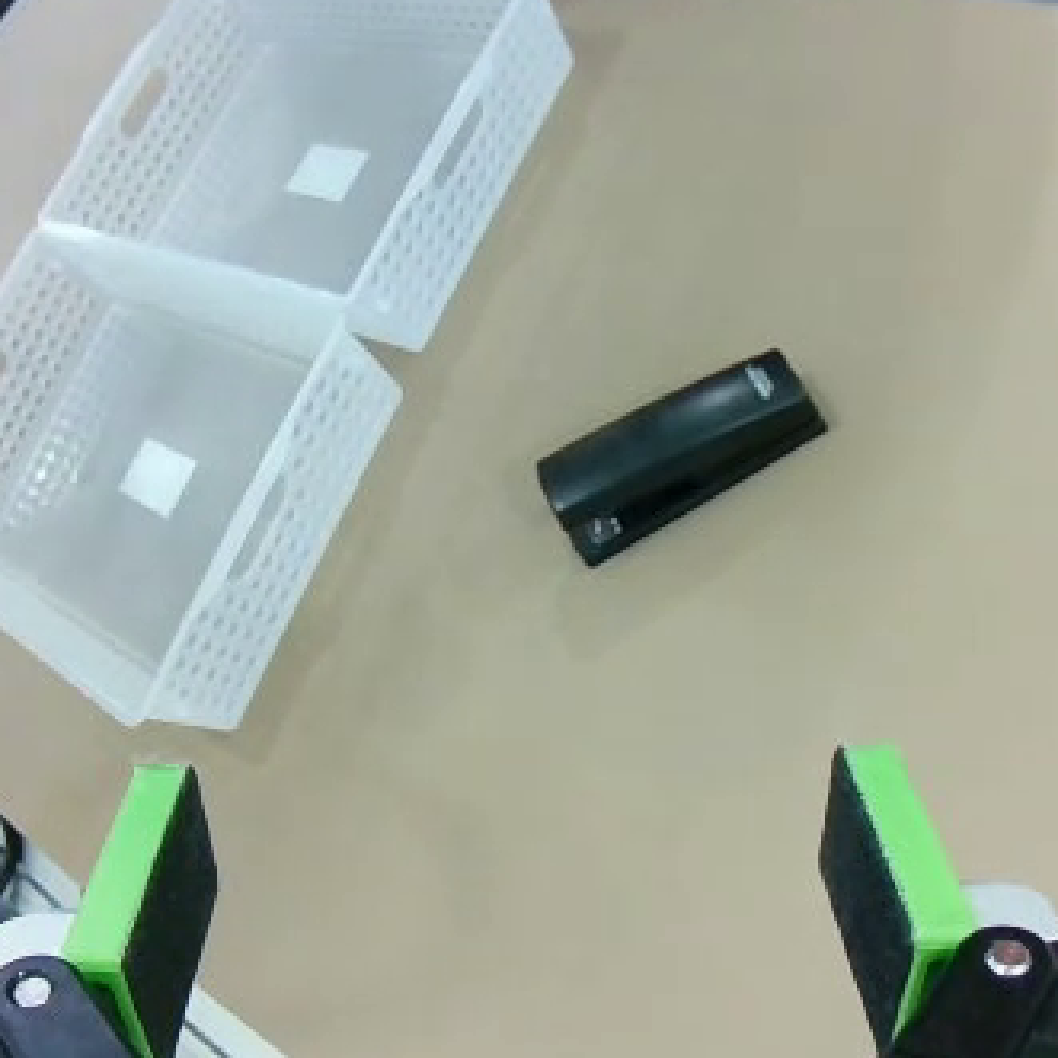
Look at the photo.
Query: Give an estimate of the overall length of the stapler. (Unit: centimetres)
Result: roughly 11.3 centimeters
